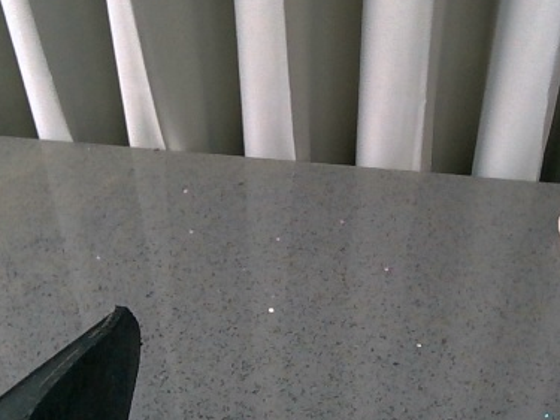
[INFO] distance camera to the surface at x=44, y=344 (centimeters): 44.3
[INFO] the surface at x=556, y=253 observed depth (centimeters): 52.4
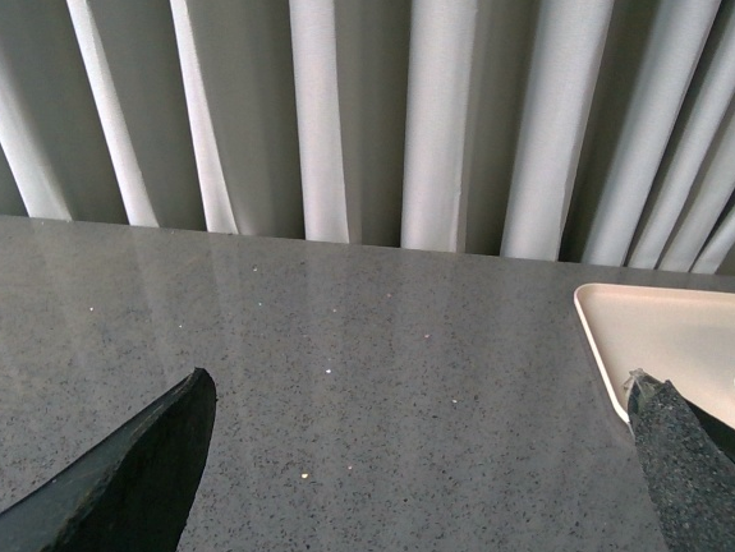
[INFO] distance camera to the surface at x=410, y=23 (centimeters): 53.0
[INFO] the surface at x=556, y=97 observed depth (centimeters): 52.9
